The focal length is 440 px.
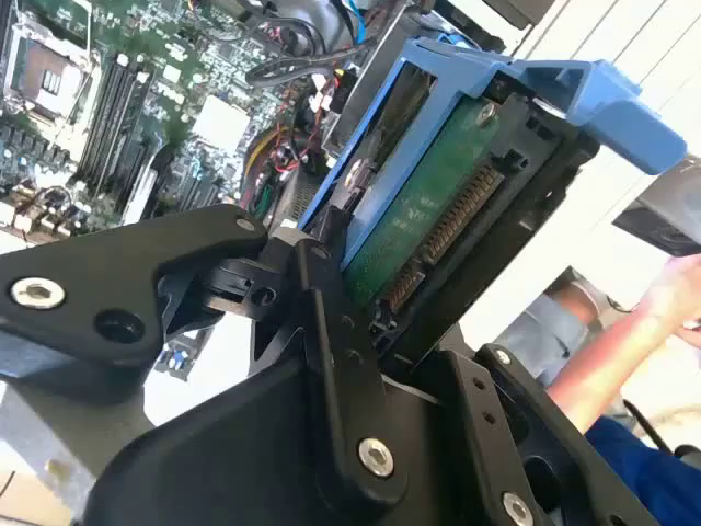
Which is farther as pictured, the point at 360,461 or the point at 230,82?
the point at 230,82

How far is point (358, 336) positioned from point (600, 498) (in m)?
0.057

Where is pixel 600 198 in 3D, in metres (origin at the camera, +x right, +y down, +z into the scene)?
(0.295, -0.073, 0.504)

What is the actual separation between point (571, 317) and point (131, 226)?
77.9 cm

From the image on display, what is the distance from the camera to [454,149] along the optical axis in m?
0.104

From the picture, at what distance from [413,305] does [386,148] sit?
67 mm

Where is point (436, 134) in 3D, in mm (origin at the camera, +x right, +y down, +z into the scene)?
(23, -33, 112)

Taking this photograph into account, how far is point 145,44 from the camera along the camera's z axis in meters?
0.401

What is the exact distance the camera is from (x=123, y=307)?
0.070m

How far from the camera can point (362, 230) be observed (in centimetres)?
12.5

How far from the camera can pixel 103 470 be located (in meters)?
0.055

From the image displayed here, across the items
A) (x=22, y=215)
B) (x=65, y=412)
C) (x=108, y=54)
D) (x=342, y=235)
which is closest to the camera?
(x=65, y=412)

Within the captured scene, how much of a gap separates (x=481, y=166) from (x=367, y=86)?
0.752 feet

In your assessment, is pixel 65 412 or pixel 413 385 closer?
pixel 65 412

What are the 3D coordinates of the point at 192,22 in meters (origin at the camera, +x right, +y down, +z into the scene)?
(-0.143, -0.218, 0.393)

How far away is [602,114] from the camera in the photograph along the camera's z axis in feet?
0.245

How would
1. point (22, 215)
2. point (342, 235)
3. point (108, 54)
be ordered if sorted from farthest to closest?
1. point (22, 215)
2. point (108, 54)
3. point (342, 235)

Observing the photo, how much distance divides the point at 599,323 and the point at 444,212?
76.6 centimetres

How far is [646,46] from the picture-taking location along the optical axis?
419mm

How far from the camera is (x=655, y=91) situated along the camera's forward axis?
17.34 inches

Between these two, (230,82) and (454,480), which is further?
(230,82)

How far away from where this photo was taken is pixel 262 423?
0.226 ft

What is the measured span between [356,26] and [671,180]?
411 millimetres
